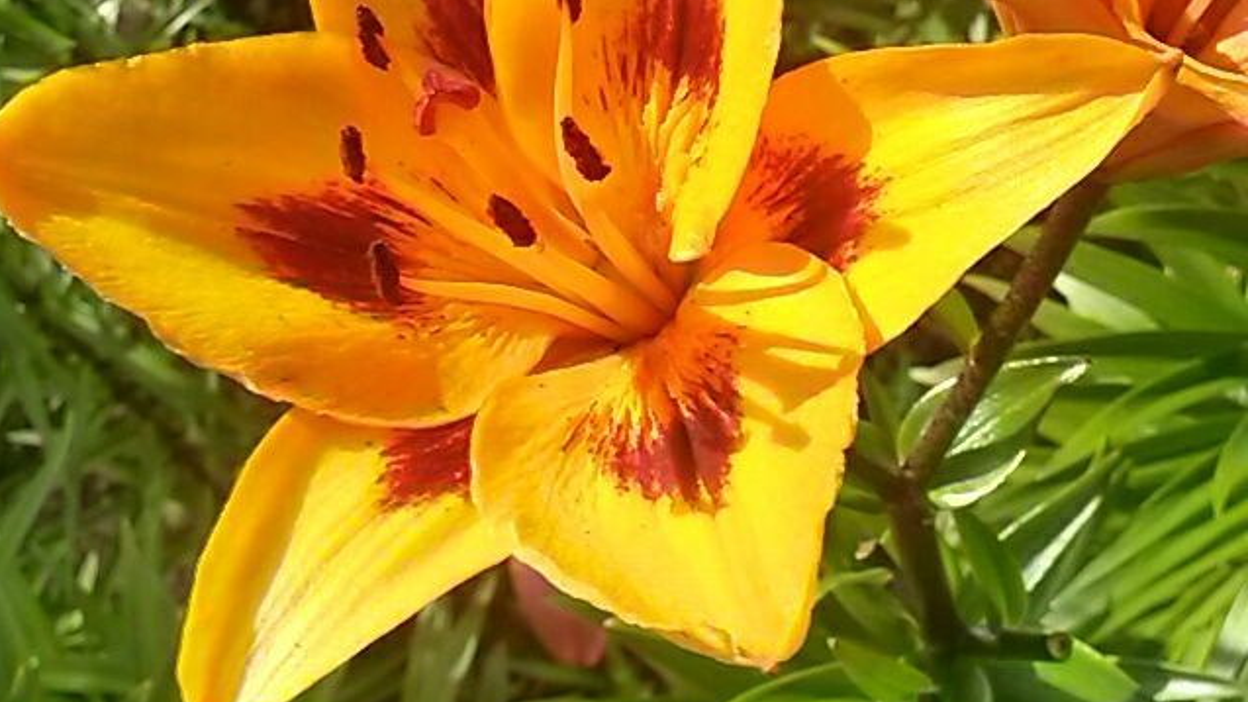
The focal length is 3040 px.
Q: Estimate depth: the thick green stem at (960, 410). Answer in cm. Answer in a sentence.
A: It's roughly 51.4 cm from the lens.
